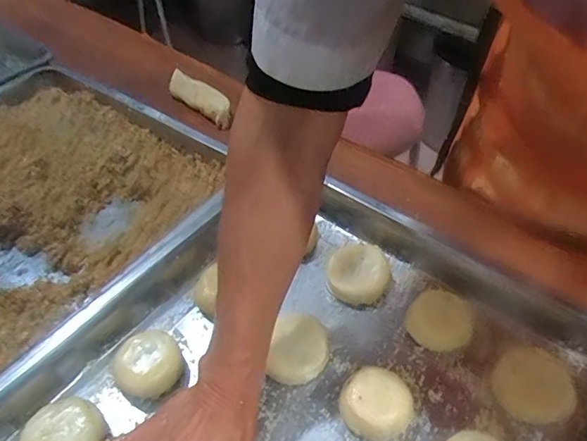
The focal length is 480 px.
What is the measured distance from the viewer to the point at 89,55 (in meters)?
0.82

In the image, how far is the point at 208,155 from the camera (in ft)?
1.96

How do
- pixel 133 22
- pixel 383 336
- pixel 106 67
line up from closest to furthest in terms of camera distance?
pixel 383 336 → pixel 106 67 → pixel 133 22

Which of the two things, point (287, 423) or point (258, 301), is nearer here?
point (258, 301)

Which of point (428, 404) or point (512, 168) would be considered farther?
point (512, 168)

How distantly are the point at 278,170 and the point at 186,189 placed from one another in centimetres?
30.3

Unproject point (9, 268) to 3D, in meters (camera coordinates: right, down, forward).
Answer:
(-0.311, 0.052, 0.527)

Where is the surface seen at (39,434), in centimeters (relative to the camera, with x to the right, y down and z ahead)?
(-18.9, 15.9, 35.8)

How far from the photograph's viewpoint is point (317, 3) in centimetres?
25.4

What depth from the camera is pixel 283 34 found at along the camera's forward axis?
0.27m

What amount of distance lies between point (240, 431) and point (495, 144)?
39.9 cm

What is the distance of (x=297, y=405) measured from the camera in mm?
402

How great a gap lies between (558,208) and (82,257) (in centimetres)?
52.2

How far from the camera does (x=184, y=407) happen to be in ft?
1.16

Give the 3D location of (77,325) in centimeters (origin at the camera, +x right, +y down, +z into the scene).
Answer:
(-18.1, 8.8, 40.3)

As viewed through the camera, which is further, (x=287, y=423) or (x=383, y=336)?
(x=383, y=336)

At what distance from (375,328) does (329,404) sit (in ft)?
0.28

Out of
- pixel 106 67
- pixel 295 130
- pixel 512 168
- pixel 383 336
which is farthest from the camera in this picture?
pixel 106 67

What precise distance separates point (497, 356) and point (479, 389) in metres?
0.04

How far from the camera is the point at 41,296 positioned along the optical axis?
0.49 meters

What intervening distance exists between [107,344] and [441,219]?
404 mm

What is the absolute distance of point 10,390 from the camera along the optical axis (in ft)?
1.22

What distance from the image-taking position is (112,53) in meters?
0.90
